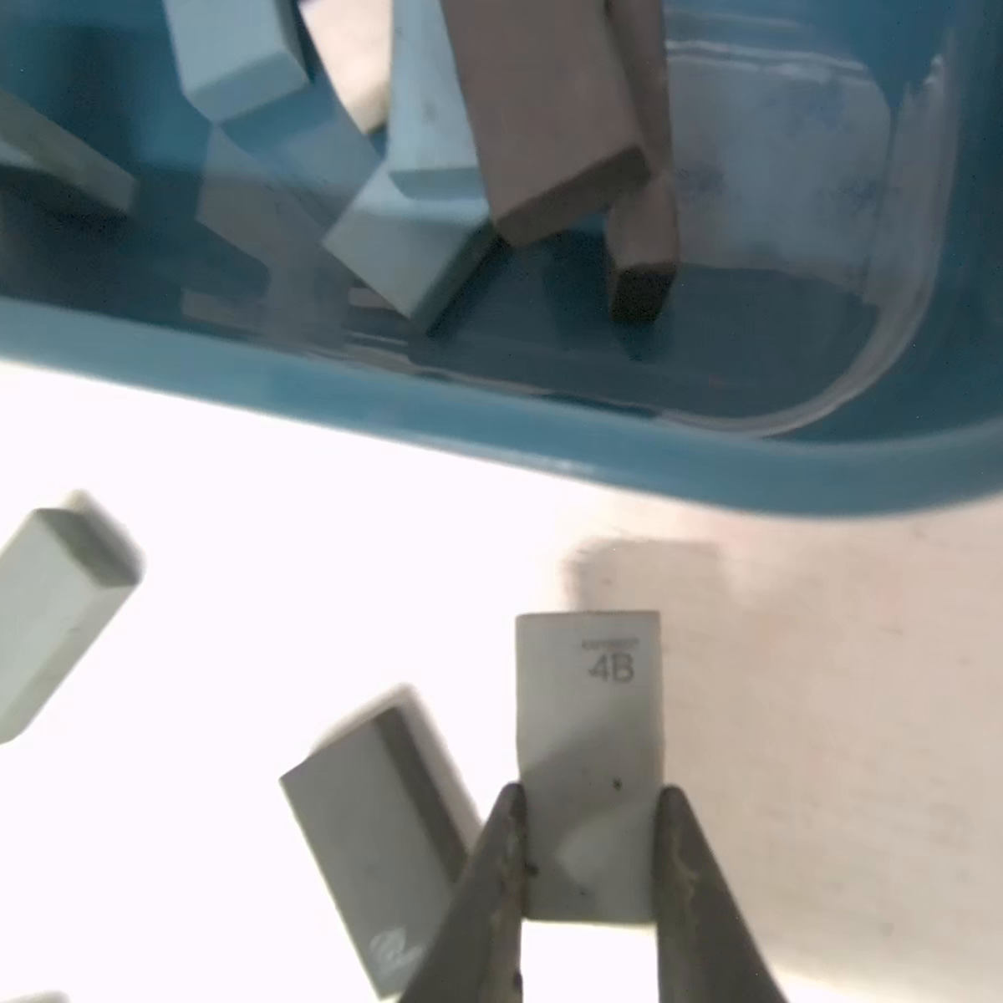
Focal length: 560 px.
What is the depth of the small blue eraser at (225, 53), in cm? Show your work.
True size ≈ 2.7 cm
Edges: (176, 65), (297, 37)
Size in the image = √((297 - 176)² + (65 - 37)²) = 124 px
Depth = focal length × true size / size in the image = 560 × 2.7 / 124 = 12.2 cm
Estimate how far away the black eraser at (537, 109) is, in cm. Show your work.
True size ≈ 2.5 cm
Edges: (470, 125), (629, 88)
Size in the image = √((629 - 470)² + (125 - 88)²) = 163 px
Depth = focal length × true size / size in the image = 560 × 2.5 / 163 = 8.6 cm
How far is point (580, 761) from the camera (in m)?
0.09
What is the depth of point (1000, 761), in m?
0.10
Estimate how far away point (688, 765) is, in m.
0.11
